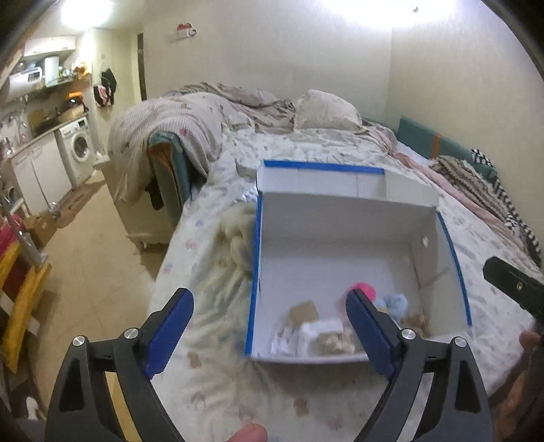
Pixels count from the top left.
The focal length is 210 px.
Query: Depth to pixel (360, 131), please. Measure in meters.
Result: 1.046
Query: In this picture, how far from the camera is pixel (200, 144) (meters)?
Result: 0.537
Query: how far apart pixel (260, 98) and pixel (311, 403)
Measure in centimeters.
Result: 162.8
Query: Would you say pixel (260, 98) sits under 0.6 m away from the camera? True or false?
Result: False
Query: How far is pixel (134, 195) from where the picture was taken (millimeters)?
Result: 587
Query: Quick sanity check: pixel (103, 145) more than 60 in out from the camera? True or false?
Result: True
